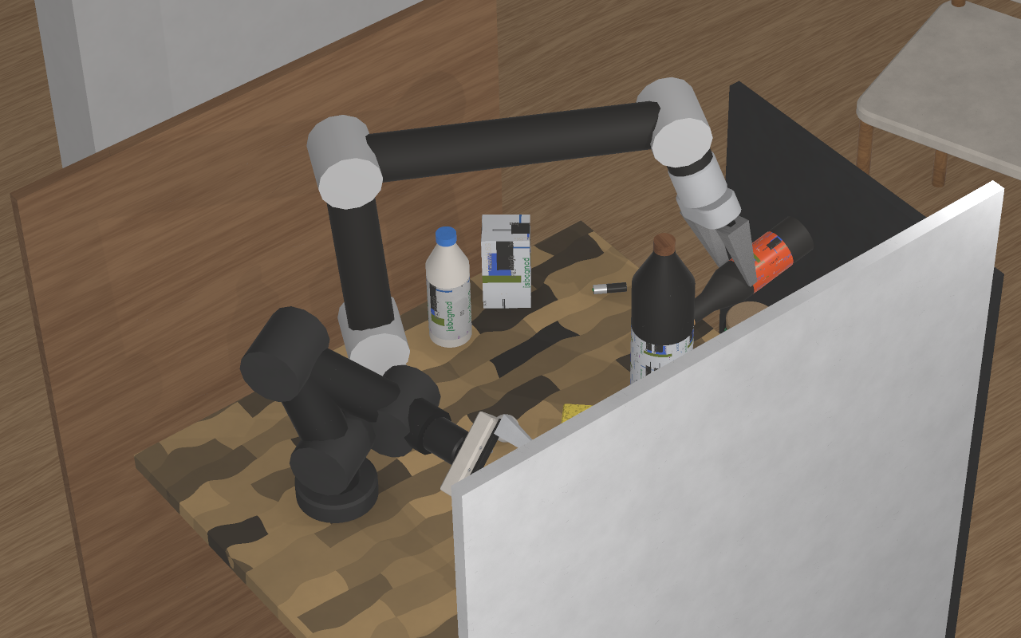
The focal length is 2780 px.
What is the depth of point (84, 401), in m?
4.142
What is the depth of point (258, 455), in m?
3.931
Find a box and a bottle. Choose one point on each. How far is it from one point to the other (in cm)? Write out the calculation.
Box: at (506, 261), depth ≈ 408.2 cm
Bottle: at (766, 264), depth ≈ 399.0 cm
Gap across the image ≈ 37.5 cm
Depth gap = 408.2 - 399.0 = 9.2 cm
Total distance = √(gap across the image² + depth gap²) = √(37.5² + 9.2²) = 38.6 cm
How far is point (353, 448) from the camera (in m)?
3.776
